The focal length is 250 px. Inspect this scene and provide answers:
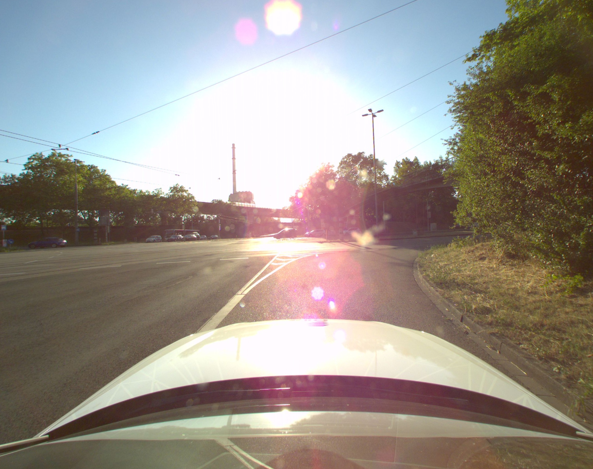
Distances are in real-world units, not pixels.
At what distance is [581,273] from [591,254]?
0.61 meters

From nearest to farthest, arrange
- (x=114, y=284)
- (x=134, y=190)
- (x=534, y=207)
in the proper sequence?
(x=534, y=207) → (x=114, y=284) → (x=134, y=190)

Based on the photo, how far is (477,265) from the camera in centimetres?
711

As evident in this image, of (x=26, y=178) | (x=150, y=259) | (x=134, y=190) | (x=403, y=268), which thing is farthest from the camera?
(x=134, y=190)

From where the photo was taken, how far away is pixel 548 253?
15.3ft

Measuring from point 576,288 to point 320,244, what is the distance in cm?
1894

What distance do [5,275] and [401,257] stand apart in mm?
16790

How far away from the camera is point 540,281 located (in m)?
4.73

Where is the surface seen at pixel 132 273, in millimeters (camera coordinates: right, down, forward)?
(-6275, 1450, 9753)

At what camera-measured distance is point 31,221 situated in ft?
163

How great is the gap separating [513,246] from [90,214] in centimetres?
6570

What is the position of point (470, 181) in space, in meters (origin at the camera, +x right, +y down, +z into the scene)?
(5.50, -1.64, 7.55)

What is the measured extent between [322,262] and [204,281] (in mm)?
5183

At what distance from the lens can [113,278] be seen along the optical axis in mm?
8653

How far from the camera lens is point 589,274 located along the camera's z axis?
4.38 meters

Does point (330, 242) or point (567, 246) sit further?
point (330, 242)

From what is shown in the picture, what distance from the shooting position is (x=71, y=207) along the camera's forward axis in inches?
1943

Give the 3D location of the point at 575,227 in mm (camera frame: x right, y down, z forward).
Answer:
(5111, -130, 4361)

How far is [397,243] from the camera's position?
870 inches

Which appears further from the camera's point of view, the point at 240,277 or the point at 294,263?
the point at 294,263

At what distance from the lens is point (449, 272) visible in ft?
20.2

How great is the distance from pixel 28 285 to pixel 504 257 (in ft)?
47.2

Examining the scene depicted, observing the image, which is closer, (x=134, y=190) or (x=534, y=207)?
(x=534, y=207)
